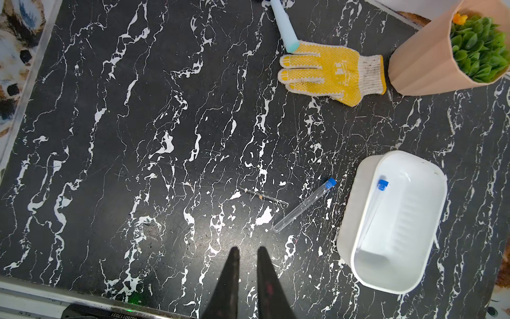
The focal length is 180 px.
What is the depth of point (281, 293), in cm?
6.5
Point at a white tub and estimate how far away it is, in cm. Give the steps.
Location: (346, 238)
Edges: (370, 287), (410, 154)
Size in the image = √((410 - 370)² + (287 - 154)²) = 139 px
Real size ≈ 24.8 cm
Distance = focal length × real size / size in the image = 180 × 24.8 / 139 = 32.1 cm
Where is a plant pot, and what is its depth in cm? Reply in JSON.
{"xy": [422, 63], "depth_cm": 31.5}
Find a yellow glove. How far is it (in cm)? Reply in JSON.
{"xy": [331, 69], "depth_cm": 36.5}
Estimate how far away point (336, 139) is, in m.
0.384
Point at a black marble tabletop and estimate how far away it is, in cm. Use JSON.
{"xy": [138, 166], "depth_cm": 32.9}
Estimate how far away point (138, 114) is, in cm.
32.7
